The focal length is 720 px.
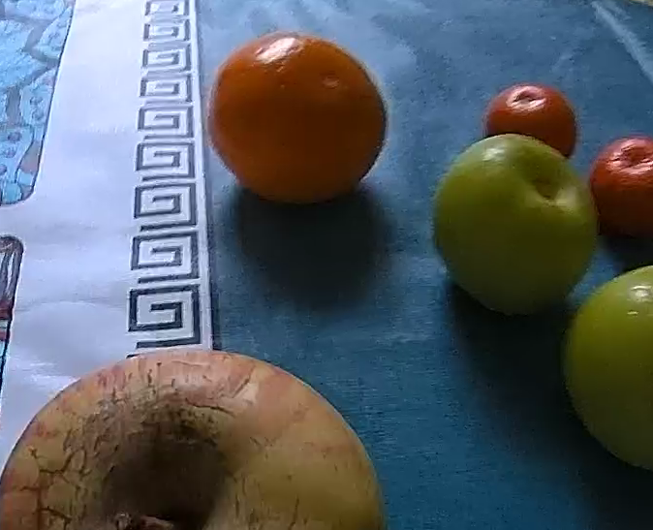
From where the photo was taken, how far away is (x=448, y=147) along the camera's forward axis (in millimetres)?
290

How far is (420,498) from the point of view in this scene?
0.187m

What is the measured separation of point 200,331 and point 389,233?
0.253ft

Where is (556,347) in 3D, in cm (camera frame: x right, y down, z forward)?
(7.5, 2.4, 22.6)

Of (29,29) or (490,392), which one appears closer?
(490,392)

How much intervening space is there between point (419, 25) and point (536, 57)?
0.061 metres

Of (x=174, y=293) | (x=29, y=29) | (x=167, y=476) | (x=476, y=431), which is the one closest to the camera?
(x=167, y=476)

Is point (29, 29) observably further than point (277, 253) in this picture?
Yes

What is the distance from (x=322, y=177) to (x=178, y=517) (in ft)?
0.488

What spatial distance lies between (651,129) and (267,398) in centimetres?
27.8

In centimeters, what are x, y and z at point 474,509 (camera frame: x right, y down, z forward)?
(4.2, 6.4, 18.7)

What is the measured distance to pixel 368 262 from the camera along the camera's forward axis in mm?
243

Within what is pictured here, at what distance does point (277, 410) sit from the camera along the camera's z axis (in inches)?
4.60

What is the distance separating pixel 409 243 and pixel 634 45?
23.2 centimetres

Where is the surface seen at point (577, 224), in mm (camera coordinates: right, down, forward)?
(75, -14, 206)

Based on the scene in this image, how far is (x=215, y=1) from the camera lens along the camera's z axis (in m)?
0.362

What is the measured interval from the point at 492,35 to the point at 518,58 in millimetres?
22

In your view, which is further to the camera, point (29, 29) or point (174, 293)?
point (29, 29)

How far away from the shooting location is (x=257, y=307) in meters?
0.225

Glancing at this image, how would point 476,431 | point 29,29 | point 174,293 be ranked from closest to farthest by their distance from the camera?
point 476,431 < point 174,293 < point 29,29

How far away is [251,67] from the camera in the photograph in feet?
0.756

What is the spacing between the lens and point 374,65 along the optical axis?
328mm

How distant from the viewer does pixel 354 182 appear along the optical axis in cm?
24.9
